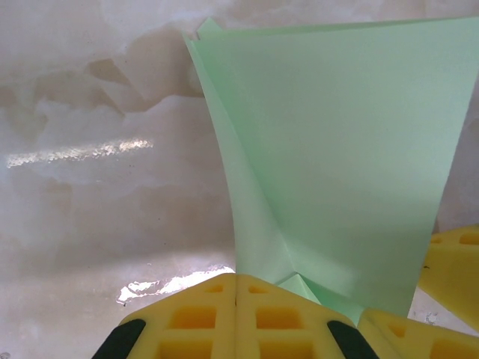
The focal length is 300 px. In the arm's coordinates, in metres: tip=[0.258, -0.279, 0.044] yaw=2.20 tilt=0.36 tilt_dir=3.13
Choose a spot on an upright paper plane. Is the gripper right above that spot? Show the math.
Upright paper plane: pixel (337, 149)
Where the gripper would land: (219, 250)
Offset right in the image ≈ 0.036 m
Offset up in the image ≈ 0.043 m
Image right, in the arm's axes = (cos(yaw), sin(yaw)) = (cos(2.20), sin(2.20)) = (-0.589, 0.808)
Image up, in the arm's axes = (-sin(yaw), cos(yaw)) = (-0.808, -0.589)
Move = offset right · image right + offset up · image up = 0.036 · (-0.589, 0.808) + 0.043 · (-0.808, -0.589) = (-0.056, 0.004) m
Target = tip + move = (0.258, -0.279) + (-0.056, 0.004) = (0.202, -0.275) m
Length of the move = √((-0.056)² + 0.004²) = 0.056 m
Lined up (within 0.02 m)? 0.056 ≥ 0.02, so no
